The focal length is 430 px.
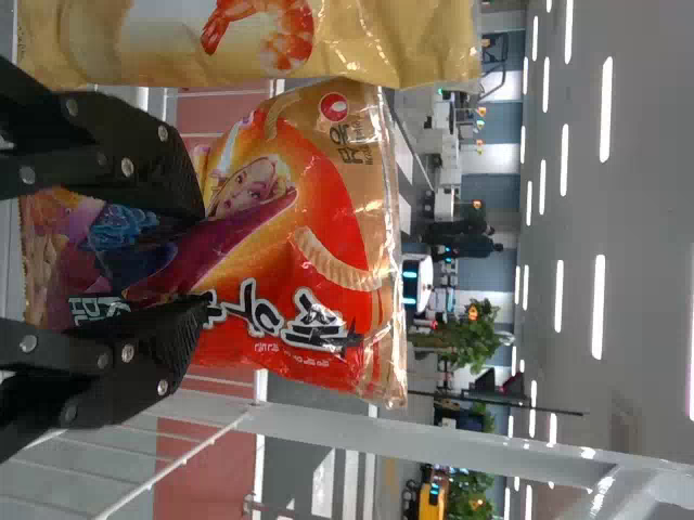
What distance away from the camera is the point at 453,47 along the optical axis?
186 mm

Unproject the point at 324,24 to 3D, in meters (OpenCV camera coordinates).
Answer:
(-0.012, -0.103, 0.187)

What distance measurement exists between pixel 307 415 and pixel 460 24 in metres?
0.222

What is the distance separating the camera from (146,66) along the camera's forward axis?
0.199 m

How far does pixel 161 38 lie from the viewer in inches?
7.40

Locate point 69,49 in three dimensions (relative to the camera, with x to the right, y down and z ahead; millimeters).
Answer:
(-132, -98, 198)

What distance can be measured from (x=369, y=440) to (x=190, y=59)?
0.218 m

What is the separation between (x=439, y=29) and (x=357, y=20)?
37 mm

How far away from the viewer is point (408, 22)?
0.617ft

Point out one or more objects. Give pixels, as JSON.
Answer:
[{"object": "orange bag", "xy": [315, 200]}]

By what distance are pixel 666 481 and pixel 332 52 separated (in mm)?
252

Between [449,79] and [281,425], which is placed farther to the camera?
[281,425]

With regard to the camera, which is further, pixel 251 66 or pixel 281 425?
pixel 281 425

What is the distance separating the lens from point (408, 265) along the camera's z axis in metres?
4.161

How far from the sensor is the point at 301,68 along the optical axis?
19.4 centimetres

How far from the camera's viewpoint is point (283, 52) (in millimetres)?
190

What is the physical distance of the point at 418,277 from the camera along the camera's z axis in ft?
13.444
